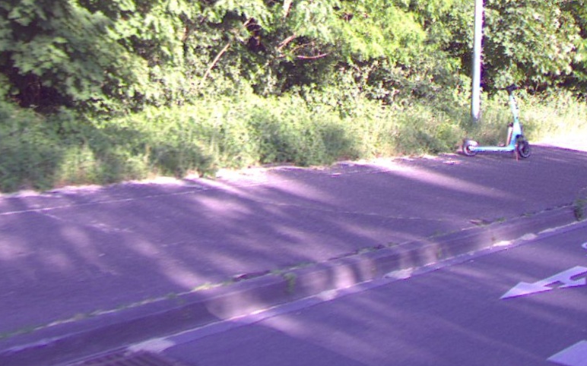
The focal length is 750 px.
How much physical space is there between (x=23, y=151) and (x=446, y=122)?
8193 millimetres

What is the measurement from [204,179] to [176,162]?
0.44 m

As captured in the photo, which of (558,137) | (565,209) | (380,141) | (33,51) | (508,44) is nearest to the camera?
(33,51)

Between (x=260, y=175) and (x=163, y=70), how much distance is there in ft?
9.97

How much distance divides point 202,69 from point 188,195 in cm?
648

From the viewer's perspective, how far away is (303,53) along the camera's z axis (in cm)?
1640

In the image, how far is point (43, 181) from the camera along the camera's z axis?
7.81 meters

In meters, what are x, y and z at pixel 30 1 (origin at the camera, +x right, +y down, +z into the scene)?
(-2.91, -1.93, 7.93)

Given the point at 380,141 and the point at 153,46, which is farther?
the point at 380,141

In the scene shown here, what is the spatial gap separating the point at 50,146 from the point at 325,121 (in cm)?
530

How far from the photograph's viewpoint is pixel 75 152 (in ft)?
28.2

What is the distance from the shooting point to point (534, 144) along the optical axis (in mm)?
15384

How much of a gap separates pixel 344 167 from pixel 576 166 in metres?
4.19

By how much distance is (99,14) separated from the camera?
931cm

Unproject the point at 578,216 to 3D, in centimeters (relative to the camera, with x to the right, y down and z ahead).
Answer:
(314, 33, 929)

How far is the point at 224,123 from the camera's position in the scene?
1039cm

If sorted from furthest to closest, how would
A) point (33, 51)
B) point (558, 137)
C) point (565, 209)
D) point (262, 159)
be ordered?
point (558, 137) > point (262, 159) > point (565, 209) > point (33, 51)

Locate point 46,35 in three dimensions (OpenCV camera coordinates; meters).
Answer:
(-2.99, -1.69, 8.71)

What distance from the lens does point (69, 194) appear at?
7595 millimetres

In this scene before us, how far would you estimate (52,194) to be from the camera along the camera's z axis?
7506mm

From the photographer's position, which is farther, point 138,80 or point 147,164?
point 138,80

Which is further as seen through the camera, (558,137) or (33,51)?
(558,137)

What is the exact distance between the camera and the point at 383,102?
553 inches
